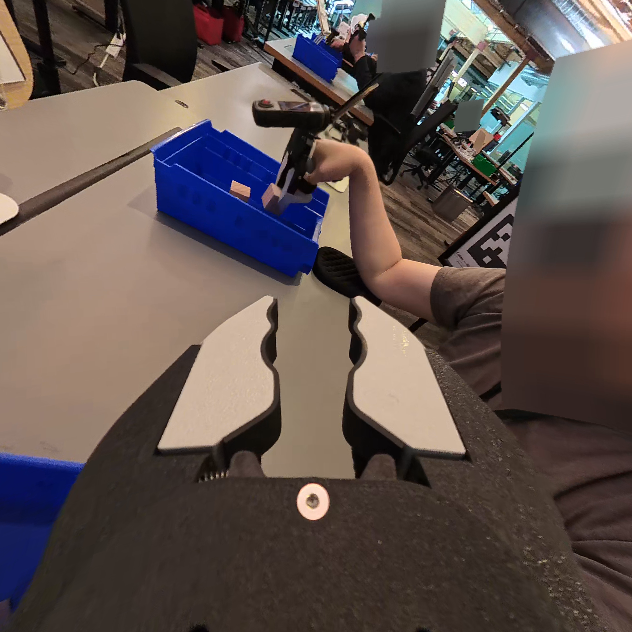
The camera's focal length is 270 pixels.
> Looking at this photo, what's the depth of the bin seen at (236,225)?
0.454 m
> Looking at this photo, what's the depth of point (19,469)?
0.160 m
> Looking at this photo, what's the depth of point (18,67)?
0.271 m
